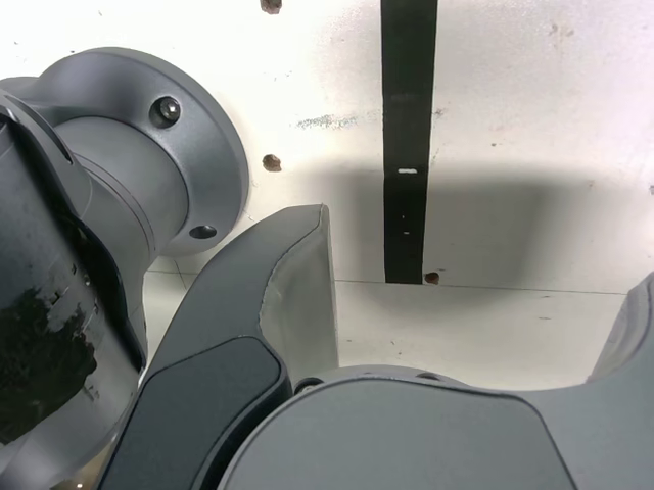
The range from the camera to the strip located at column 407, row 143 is 17.2 cm.
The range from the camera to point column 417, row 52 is 15.0 cm.
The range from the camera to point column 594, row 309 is 21.2 cm.
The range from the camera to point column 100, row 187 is 13.5 cm.
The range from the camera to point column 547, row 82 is 15.0 cm.
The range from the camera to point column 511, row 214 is 18.6 cm.
